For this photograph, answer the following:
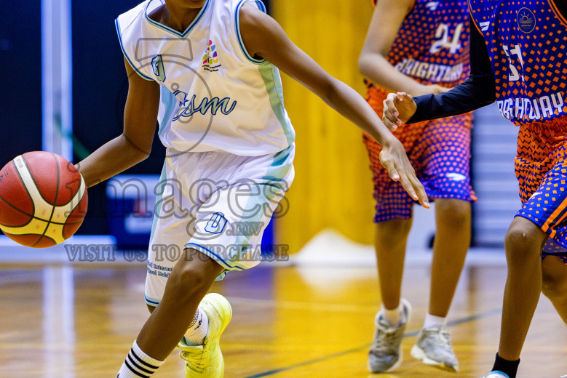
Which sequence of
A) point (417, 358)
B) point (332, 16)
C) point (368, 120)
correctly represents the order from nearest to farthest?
1. point (368, 120)
2. point (417, 358)
3. point (332, 16)

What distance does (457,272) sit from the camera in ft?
32.6

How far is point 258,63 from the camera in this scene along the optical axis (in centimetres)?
739

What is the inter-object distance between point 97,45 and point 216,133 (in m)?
16.5

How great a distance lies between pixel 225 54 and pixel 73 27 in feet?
55.0

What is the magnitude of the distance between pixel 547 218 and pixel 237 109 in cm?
99

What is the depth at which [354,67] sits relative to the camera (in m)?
21.4

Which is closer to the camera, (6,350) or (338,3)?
(6,350)

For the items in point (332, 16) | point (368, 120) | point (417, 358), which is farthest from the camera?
point (332, 16)

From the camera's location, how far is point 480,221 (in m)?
22.6

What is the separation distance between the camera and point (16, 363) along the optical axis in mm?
10693

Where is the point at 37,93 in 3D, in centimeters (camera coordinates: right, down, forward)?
(-238, -92, 2417)

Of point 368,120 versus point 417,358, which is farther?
point 417,358

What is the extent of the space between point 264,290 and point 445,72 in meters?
6.86

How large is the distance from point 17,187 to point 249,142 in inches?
27.9

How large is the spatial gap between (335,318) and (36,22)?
35.9 feet

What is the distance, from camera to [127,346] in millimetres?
11540

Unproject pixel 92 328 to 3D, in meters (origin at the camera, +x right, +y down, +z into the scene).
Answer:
(-0.99, 0.72, 12.98)

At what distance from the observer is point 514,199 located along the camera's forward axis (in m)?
22.3

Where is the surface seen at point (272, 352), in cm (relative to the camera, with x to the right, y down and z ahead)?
(-5, 73, 1121)

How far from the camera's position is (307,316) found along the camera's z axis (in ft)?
45.7

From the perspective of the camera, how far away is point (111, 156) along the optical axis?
7.82 meters

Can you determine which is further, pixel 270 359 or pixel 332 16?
pixel 332 16
